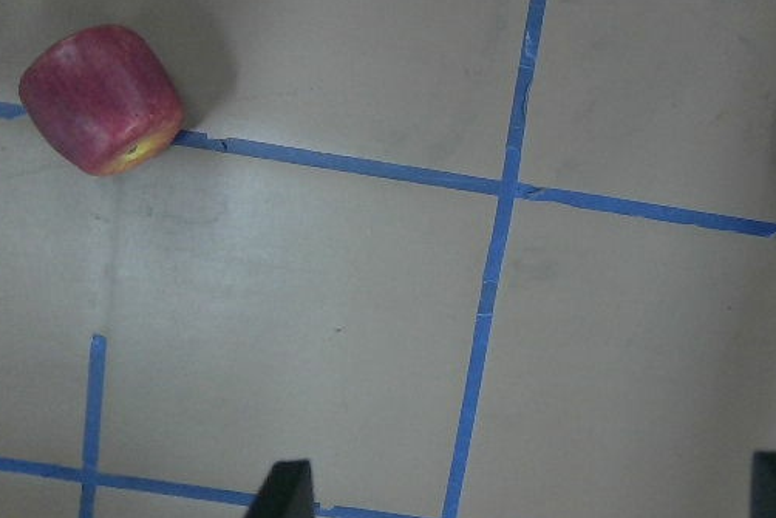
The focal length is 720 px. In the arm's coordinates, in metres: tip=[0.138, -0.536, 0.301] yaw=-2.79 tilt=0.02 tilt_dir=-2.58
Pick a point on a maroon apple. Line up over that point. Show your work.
Maroon apple: pixel (98, 93)
Going straight down, the gripper lands at: (485, 253)
Offset right in the image ≈ -0.208 m
Offset up in the image ≈ 0.102 m
Image right, in the arm's axes = (cos(yaw), sin(yaw)) = (cos(-2.79), sin(-2.79)) = (-0.939, -0.344)
Image up, in the arm's axes = (-sin(yaw), cos(yaw)) = (0.344, -0.939)
Move = offset right × image right + offset up × image up = -0.208 × (-0.939, -0.344) + 0.102 × (0.344, -0.939) = (0.230, -0.024) m
Goal = tip + move = (0.138, -0.536) + (0.230, -0.024) = (0.368, -0.560) m
Distance to move = √(0.230² + (-0.024)²) = 0.231 m
Already lined up (within 0.02 m)? 0.231 ≥ 0.02, so no
